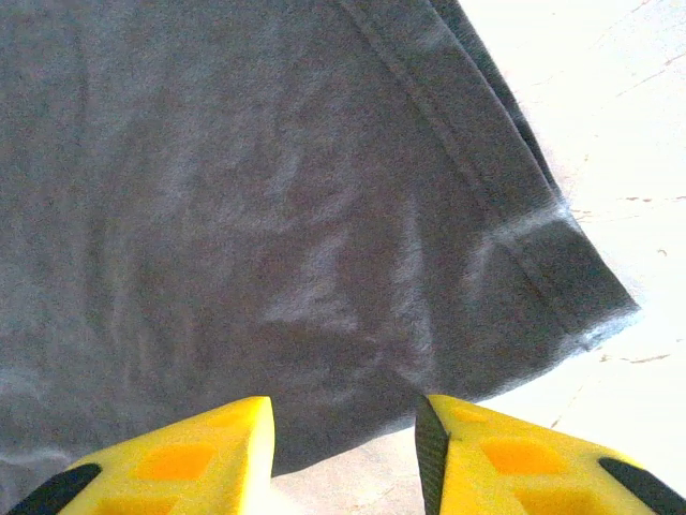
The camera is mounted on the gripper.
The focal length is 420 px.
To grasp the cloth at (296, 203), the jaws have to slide left.
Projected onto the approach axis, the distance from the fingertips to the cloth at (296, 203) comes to 95 millimetres.
